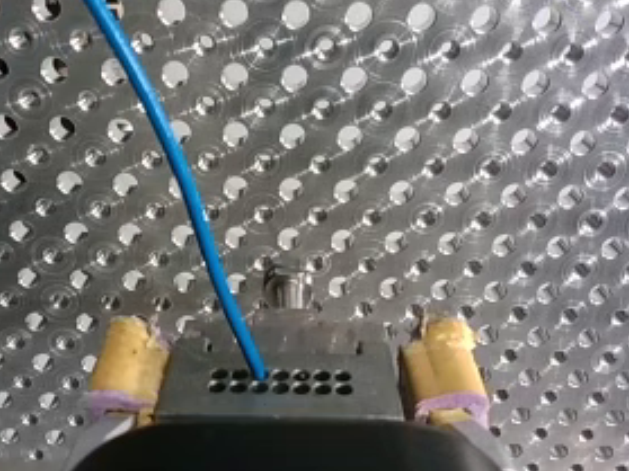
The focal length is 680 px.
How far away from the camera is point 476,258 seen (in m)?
0.259

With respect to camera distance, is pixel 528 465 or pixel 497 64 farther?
pixel 528 465

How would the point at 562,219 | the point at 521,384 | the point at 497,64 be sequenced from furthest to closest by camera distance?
the point at 521,384 > the point at 562,219 > the point at 497,64

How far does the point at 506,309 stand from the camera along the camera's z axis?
0.270 m

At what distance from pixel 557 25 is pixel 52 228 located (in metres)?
0.187

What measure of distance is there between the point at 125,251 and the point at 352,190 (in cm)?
8.8

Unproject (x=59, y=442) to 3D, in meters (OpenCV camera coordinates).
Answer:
(-0.112, 0.091, 0.292)

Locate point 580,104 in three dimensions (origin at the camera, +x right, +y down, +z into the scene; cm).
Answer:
(8.9, -4.4, 23.5)

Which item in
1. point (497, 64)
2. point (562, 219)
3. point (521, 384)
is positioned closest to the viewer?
point (497, 64)

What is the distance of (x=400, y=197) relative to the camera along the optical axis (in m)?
0.246

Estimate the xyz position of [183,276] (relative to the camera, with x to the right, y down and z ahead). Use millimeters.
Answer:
(-50, 16, 258)

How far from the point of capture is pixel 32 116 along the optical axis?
22.9 centimetres

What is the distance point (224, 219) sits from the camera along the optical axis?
0.811 ft

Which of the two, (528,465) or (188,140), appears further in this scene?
(528,465)

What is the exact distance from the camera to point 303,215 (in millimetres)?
248

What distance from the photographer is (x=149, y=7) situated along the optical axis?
21.5 cm

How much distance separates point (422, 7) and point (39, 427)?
229 mm

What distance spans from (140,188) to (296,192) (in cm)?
5.6

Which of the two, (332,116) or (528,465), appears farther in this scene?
(528,465)

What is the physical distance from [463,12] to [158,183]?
117 mm

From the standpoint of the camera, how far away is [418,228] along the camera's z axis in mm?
253

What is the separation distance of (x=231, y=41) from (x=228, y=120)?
2.6cm

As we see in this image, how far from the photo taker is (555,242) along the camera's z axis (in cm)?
25.8
